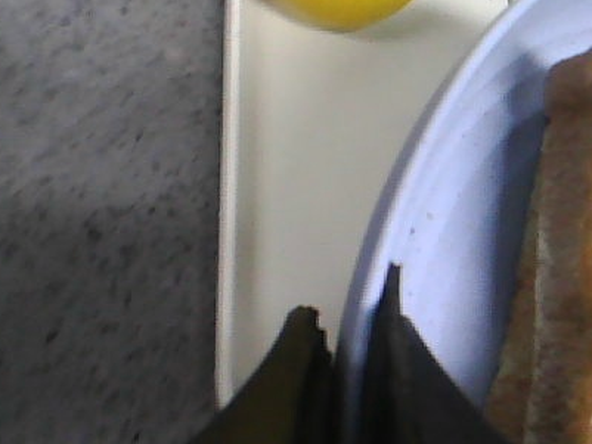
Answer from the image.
**Question:** I'd like the distance from the camera to the tray seen at <303, 160>.
A. 61.8 cm
B. 39.4 cm
C. 25.1 cm
**Answer:** C

**Question:** Give me the depth of the plate seen at <476, 160>.
A. 17.6 cm
B. 8.9 cm
C. 34.8 cm
**Answer:** A

**Question:** Depth to pixel <377, 130>, please.
A. 13.0 cm
B. 26.9 cm
**Answer:** B

**Question:** Between pixel <117, 329> and pixel <366, 126>, which is further from where the shot was taken?
A. pixel <366, 126>
B. pixel <117, 329>
**Answer:** A

**Question:** Let me know whether pixel <551, 368> is farther from the camera than 38 cm.
A. Yes
B. No
**Answer:** B

**Question:** I'd like the distance from the camera to pixel <37, 397>.
A. 19.8 cm
B. 49.5 cm
C. 31.3 cm
**Answer:** A

**Question:** For pixel <544, 257> and pixel <24, 204>, whose distance to the camera is larger?
A. pixel <544, 257>
B. pixel <24, 204>
**Answer:** B

**Question:** What is the Euclidean distance between the tray seen at <303, 160> and pixel <377, 130>?
A. 3.5 cm
B. 1.8 cm
**Answer:** A

